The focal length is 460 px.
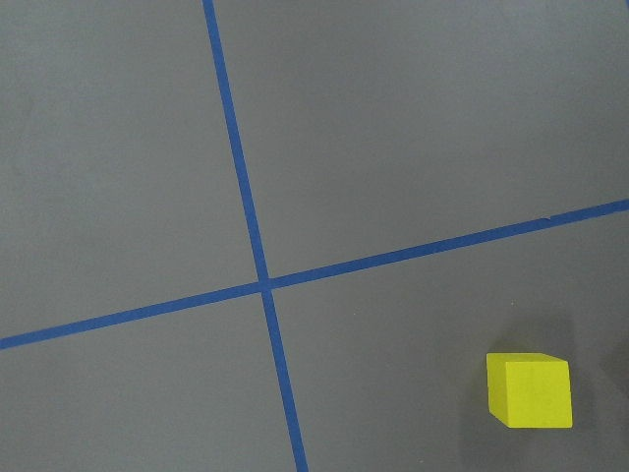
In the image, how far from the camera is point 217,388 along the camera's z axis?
41.8 centimetres

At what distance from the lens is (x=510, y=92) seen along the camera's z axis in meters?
0.431

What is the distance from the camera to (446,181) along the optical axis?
42.6 centimetres

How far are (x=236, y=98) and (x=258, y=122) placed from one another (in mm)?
33

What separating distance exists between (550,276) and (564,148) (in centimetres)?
12.0

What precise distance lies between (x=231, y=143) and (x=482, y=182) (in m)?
0.239

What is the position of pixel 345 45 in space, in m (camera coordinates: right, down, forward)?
(0.030, -0.186, 0.442)

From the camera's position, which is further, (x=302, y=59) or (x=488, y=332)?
(x=302, y=59)

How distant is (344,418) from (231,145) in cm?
27.5

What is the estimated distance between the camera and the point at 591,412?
40.1cm

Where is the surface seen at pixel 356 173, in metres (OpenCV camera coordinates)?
(0.039, -0.061, 0.431)

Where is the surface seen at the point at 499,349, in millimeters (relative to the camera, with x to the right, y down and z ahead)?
(166, 100, 410)

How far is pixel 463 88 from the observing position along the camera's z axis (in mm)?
434

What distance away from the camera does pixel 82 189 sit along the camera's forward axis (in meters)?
0.441

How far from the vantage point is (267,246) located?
1.405 feet

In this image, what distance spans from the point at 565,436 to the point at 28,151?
1.861 feet

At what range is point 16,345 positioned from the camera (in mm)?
430

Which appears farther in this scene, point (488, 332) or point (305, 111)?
point (305, 111)

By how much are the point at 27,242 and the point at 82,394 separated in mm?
155

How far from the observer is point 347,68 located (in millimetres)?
440
